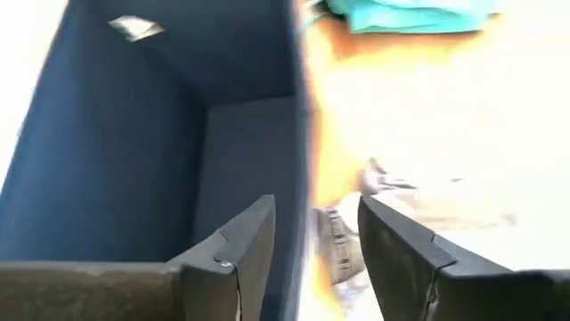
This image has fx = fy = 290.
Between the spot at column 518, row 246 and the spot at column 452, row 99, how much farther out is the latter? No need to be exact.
around 78 millimeters
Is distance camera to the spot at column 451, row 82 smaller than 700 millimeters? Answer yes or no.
yes
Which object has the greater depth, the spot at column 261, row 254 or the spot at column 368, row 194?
the spot at column 368, row 194
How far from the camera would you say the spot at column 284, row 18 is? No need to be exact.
around 357 millimeters
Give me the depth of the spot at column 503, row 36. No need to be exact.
around 428 millimeters
